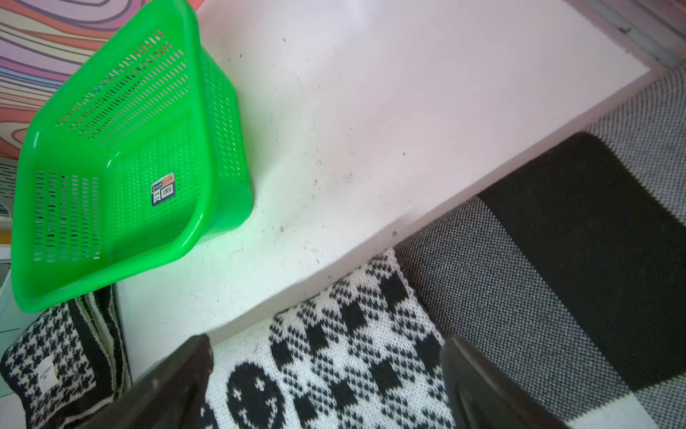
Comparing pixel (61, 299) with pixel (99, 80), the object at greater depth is pixel (99, 80).
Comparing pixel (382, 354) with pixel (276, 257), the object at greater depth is pixel (276, 257).
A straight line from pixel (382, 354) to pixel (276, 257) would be 6.0 inches long.
